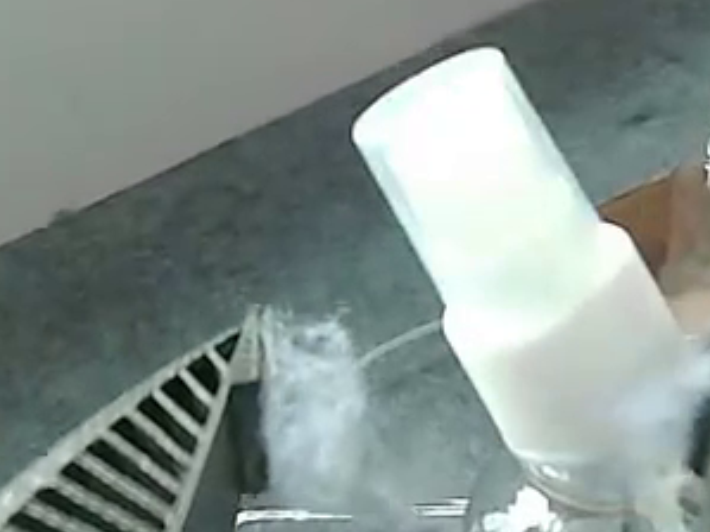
[request] Where along the depth axis is pixel (540, 286), counting from the camera? Roughly is fine.
[reply] 10 centimetres or so.
[request] Tell me the distance between pixel (108, 355) and pixel (540, 286). Roughly is fine.
[reply] I'd say 34 centimetres.
[request] Let me know the depth of pixel (74, 423). Roughly is fine.
[reply] It's 39 centimetres away.
[request] distance camera pixel (590, 262)
Roughly is fine.
[reply] About 11 centimetres from the camera.
